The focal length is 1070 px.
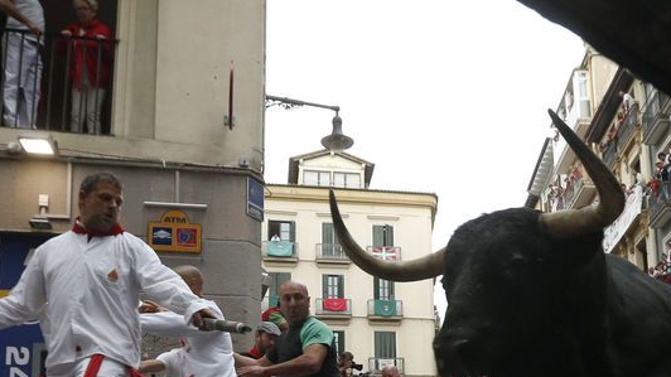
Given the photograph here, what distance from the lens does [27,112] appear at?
1277 cm

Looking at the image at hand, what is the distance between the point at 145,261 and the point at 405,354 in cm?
6068

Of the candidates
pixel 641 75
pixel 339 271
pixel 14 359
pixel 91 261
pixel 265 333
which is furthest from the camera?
pixel 339 271

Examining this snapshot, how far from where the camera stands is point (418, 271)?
522 centimetres

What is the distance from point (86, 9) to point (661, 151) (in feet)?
107

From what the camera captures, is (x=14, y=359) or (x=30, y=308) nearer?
(x=30, y=308)

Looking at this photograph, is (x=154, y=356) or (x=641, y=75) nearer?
(x=641, y=75)

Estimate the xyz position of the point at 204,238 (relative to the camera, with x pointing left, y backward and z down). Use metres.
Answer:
(1.49, -12.12, 0.58)

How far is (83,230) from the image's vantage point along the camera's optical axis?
21.7 ft

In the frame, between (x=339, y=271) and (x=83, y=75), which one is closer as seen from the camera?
(x=83, y=75)

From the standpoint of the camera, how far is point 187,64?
12959 mm

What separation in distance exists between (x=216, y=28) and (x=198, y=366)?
6159 mm

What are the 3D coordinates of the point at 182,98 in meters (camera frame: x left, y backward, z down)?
(1.84, -12.79, -1.07)

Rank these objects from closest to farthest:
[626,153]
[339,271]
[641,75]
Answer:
[641,75] < [626,153] < [339,271]

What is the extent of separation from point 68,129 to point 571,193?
49.2 metres

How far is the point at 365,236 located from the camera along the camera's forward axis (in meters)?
68.3

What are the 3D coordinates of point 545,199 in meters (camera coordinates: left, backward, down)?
(-14.90, -76.76, 0.84)

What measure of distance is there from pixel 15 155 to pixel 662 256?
36.4 m

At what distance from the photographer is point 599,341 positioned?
468cm

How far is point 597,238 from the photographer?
4.66 m

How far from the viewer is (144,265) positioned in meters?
6.60

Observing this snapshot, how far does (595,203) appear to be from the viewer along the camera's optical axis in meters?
4.44

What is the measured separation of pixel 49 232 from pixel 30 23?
2606 mm
